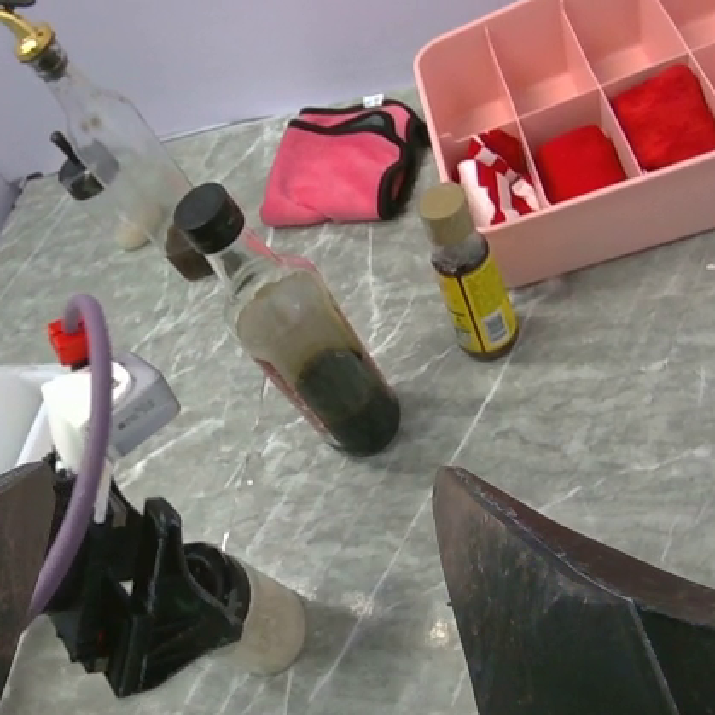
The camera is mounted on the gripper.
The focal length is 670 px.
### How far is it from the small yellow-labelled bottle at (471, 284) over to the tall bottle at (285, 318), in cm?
roughly 13.5 centimeters

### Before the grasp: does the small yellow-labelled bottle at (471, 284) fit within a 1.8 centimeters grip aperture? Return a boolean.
false

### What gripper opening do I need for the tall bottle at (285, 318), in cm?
6.0 centimeters, roughly.

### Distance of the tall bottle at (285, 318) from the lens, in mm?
It's about 382 millimeters away.

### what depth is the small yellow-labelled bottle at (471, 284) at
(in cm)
Depth: 43.2 centimeters.

